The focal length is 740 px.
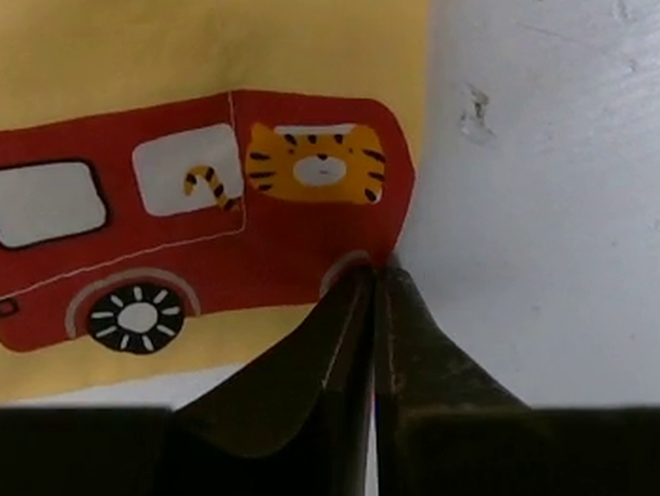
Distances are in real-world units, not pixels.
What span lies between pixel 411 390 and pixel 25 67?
0.08 metres

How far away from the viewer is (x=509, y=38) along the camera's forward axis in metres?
0.12

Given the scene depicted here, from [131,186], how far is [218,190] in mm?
14

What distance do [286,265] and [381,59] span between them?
4.3cm

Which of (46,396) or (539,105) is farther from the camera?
(46,396)

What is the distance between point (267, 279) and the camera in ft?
0.46

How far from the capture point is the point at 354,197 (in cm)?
13.3

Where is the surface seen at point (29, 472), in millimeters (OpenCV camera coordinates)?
(-13, 10, 34)

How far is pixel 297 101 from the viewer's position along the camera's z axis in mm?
123

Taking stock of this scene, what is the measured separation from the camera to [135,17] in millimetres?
113

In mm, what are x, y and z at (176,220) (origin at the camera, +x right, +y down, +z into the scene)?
(-26, -5, 132)

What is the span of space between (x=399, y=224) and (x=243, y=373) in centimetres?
5.5

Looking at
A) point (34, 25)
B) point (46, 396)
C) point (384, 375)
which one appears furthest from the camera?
point (46, 396)

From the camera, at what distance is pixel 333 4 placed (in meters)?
0.11

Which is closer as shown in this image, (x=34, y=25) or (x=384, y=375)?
(x=384, y=375)

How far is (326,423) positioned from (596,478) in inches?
2.04

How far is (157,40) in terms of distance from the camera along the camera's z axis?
11.5 centimetres

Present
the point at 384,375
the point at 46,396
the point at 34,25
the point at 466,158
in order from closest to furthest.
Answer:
1. the point at 384,375
2. the point at 34,25
3. the point at 466,158
4. the point at 46,396

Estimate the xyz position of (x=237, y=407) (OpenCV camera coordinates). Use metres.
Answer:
(-0.010, 0.017, 0.081)

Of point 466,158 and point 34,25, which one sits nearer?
point 34,25

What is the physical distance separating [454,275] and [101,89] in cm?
7.5

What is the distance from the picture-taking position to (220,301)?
143mm

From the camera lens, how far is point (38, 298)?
0.452ft
